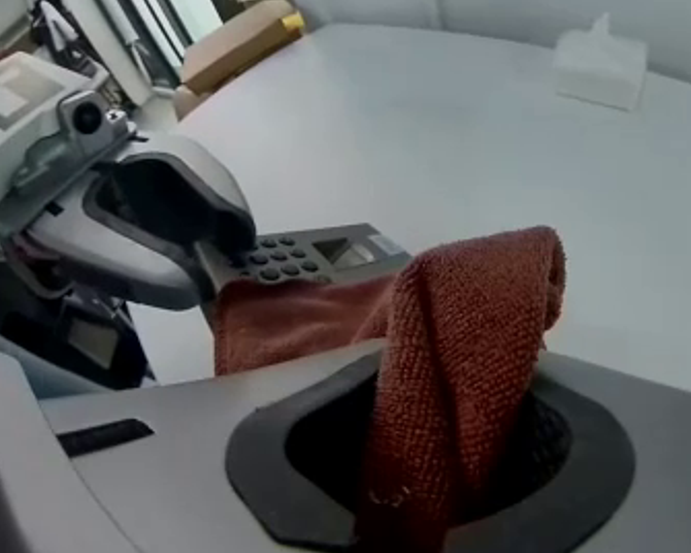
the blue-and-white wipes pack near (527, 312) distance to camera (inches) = not found
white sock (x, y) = not in the image
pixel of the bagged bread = not visible
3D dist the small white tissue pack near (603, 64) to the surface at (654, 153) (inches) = 4.3
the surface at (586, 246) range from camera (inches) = 7.3
